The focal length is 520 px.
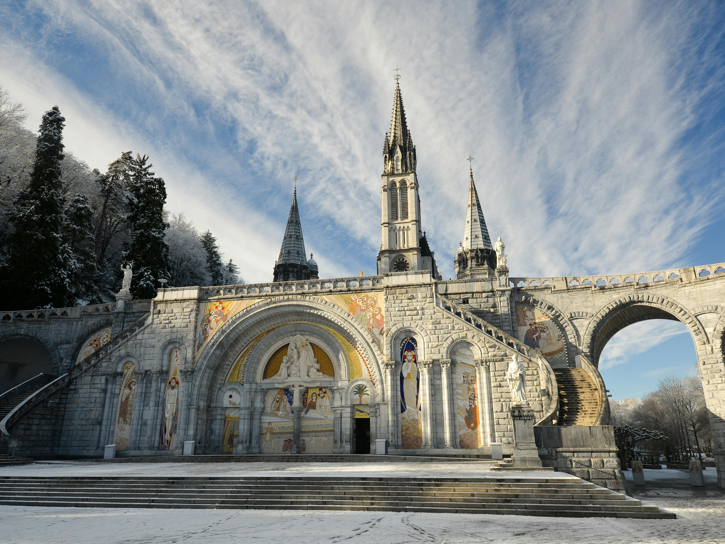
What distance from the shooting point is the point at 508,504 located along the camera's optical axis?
10992mm

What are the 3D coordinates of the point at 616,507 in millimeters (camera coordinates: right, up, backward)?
(5084, -4711, -10502)

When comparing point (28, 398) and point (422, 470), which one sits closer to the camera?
point (422, 470)

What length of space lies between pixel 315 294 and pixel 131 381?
10135 millimetres

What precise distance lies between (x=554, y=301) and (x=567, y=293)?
0.70 m

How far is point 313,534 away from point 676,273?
860 inches

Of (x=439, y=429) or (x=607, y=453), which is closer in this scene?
(x=607, y=453)

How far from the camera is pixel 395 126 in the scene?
2324 inches

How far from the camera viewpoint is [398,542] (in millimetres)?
7873

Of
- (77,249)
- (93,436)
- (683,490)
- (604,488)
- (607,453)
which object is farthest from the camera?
(77,249)

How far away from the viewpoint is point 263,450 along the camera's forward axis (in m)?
25.2

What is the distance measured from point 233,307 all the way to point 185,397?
4.84m

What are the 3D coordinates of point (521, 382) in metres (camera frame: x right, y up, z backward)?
(5.05, -3.52, -16.62)

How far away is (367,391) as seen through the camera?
24.2m

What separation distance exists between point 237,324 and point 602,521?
760 inches

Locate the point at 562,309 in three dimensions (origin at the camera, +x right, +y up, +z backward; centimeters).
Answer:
(953, -177, -2494)

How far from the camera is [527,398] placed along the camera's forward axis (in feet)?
68.2

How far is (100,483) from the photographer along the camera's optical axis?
13.9 m

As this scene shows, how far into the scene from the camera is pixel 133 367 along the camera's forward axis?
2599 centimetres

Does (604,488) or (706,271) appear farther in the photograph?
(706,271)

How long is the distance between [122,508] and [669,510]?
1193 cm

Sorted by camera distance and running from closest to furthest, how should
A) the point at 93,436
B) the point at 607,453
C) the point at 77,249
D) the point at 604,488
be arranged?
the point at 604,488, the point at 607,453, the point at 93,436, the point at 77,249

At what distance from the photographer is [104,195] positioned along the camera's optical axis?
41.6 metres
